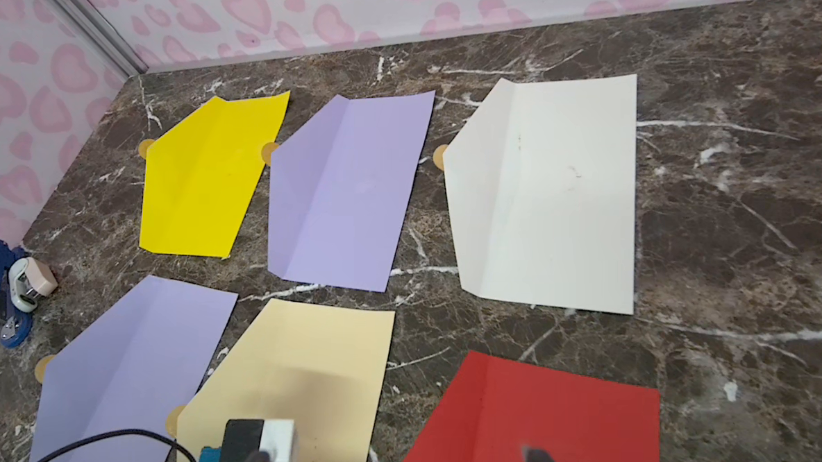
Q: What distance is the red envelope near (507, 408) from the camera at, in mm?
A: ~331 millimetres.
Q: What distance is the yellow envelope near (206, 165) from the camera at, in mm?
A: ~582 millimetres.
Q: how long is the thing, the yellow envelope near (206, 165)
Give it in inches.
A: ~8.2 inches.
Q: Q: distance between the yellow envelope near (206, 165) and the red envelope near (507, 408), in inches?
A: ~17.4 inches.
